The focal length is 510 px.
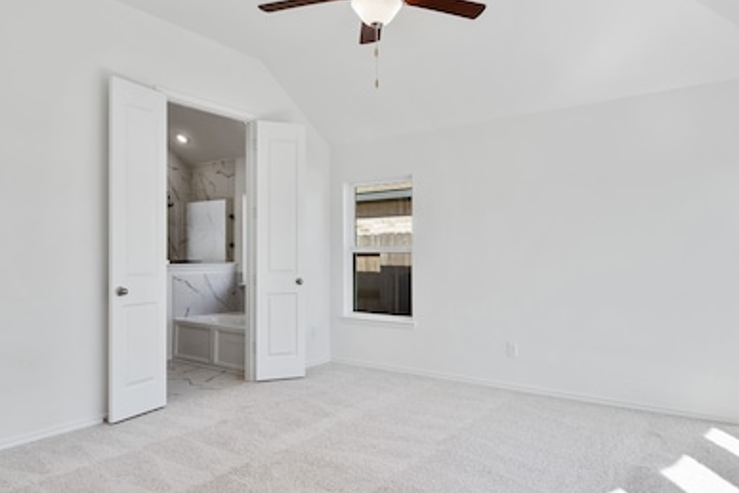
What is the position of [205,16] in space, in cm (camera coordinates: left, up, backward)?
(131, 185, -417)

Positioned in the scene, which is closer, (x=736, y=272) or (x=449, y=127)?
(x=736, y=272)

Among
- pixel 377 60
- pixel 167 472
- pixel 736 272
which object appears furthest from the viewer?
pixel 377 60

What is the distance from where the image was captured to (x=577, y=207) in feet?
13.6

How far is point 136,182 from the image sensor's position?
3981 mm

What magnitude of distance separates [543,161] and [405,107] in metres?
1.42

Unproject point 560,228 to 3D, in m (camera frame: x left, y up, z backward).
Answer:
(-1.63, 0.15, -4.25)

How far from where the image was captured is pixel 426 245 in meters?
5.08

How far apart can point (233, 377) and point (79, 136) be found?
8.52 ft

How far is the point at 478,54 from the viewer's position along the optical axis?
4077 millimetres

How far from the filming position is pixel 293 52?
185 inches

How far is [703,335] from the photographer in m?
3.61

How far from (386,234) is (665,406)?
9.96 ft

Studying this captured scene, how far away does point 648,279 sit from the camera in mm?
3844

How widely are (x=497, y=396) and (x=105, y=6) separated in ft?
14.2

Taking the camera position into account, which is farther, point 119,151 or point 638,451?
point 119,151

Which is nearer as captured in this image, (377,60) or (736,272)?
(736,272)

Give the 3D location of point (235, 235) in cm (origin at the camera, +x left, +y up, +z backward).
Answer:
(190, 15, -746)

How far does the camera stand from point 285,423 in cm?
371

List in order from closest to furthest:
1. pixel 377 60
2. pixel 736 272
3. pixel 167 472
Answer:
pixel 167 472, pixel 736 272, pixel 377 60

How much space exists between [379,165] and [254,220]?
143 cm

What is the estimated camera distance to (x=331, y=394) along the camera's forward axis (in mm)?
4436

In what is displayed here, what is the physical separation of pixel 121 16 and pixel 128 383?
277 centimetres
